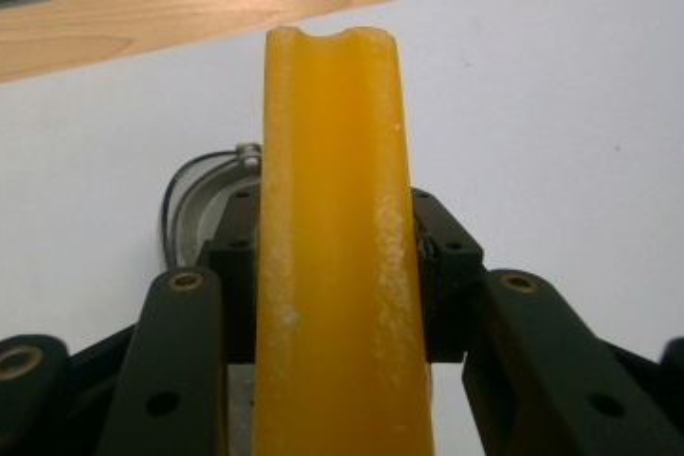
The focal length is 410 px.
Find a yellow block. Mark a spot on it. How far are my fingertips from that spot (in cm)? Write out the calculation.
Where the fingertips would meet: at (320, 210), depth ≈ 10.8 cm
Yellow block: at (342, 377), depth ≈ 7.4 cm
Ahead = object depth - fingertip depth = 7.4 - 10.8 = -3.4 cm
Right of the fingertips ≈ 0.3 cm
Down from the fingertips ≈ 3.1 cm
Total distance = √(ahead² + right² + down²) = √((-3.4)² + 0.3² + 3.1²) = 4.6 cm
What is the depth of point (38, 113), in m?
0.210
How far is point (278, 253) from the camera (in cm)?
8.0
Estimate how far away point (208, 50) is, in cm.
22.9
